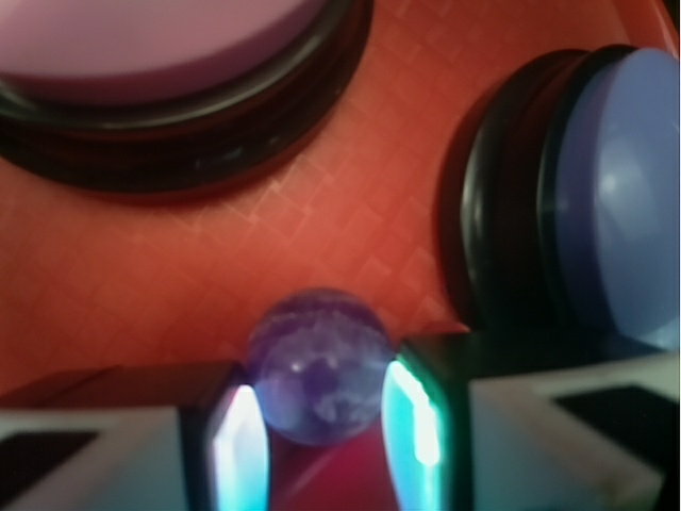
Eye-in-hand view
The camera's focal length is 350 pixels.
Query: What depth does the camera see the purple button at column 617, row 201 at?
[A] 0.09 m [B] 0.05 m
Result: [B] 0.05 m
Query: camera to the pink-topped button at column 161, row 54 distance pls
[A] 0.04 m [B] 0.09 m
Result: [A] 0.04 m
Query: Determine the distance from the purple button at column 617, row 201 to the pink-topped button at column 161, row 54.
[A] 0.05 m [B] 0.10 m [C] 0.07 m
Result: [C] 0.07 m
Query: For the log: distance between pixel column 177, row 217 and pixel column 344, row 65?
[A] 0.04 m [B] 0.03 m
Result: [A] 0.04 m
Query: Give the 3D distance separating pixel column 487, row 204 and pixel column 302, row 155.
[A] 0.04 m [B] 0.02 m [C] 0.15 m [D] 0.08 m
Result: [A] 0.04 m
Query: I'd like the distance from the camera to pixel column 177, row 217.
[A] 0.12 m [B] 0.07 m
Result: [B] 0.07 m
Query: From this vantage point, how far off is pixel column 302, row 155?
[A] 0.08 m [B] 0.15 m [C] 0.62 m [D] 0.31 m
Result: [A] 0.08 m
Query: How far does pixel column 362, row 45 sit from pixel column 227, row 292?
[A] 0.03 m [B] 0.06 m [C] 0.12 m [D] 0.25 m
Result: [B] 0.06 m
